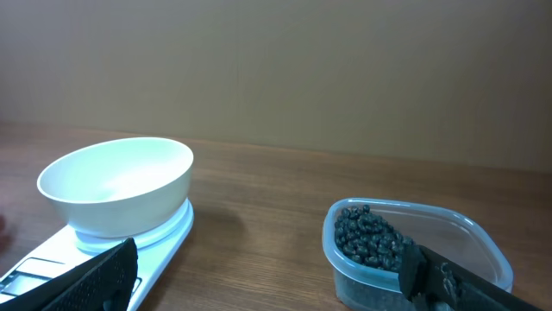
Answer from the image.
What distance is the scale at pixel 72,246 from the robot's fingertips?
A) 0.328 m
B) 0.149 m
A
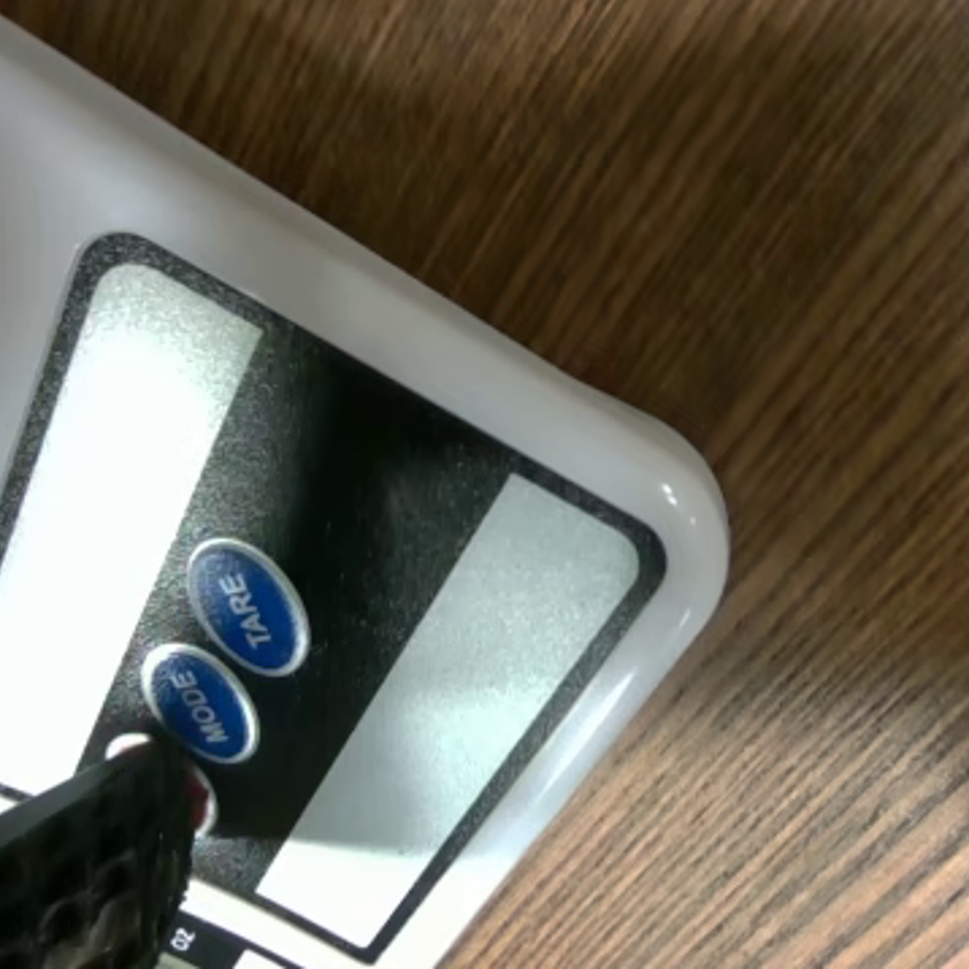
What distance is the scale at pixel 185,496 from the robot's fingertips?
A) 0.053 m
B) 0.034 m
A
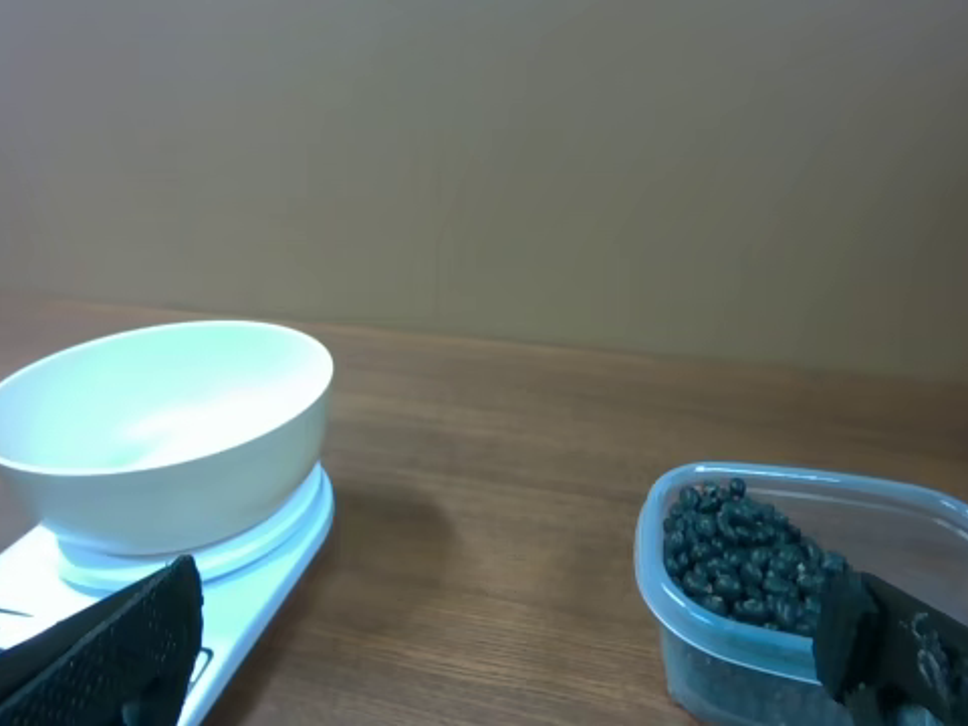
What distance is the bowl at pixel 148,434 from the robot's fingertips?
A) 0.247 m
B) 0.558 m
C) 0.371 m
C
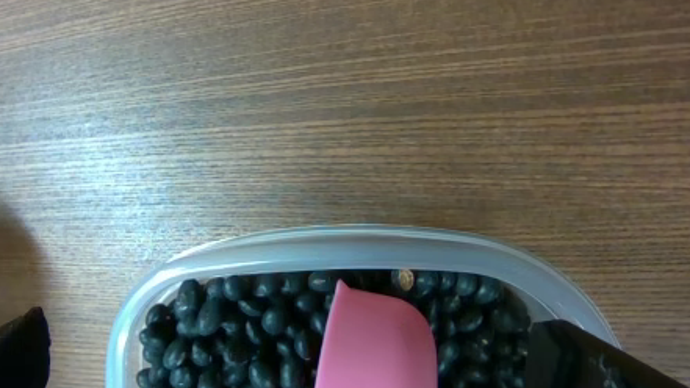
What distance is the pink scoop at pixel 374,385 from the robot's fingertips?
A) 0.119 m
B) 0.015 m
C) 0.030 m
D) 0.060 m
D
